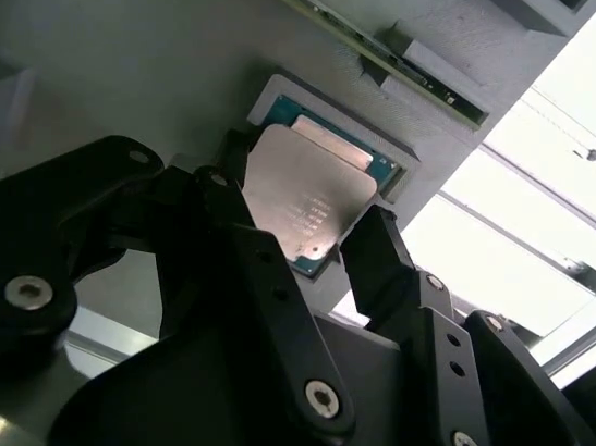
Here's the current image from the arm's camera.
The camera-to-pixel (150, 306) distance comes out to 187 millimeters.
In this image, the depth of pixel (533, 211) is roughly 176 millimeters.
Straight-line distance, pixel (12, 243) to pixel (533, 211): 178 millimeters.
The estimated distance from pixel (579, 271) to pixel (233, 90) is 166 millimeters.
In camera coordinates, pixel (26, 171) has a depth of 81 millimeters.
